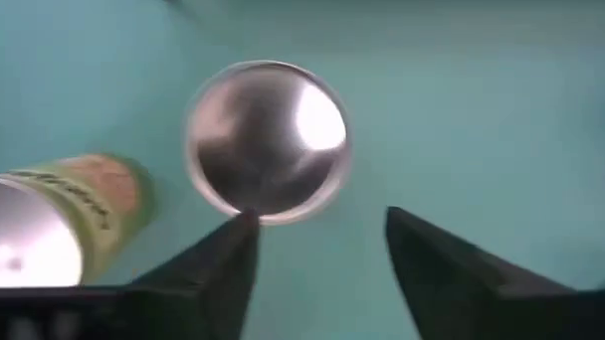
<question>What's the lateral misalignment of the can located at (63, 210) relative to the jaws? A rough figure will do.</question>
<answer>left 11 cm</answer>
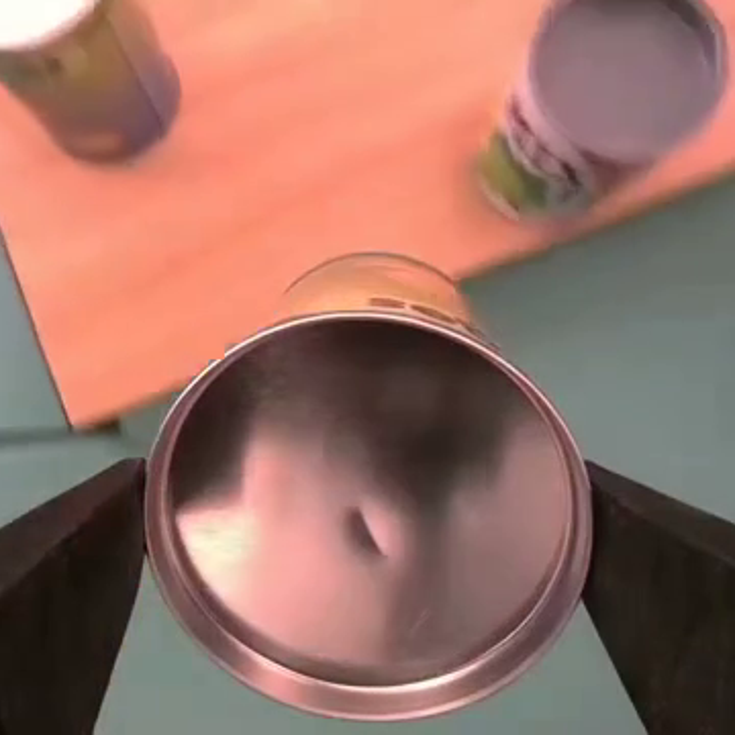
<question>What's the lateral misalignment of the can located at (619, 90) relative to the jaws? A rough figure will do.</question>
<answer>right 10 cm</answer>
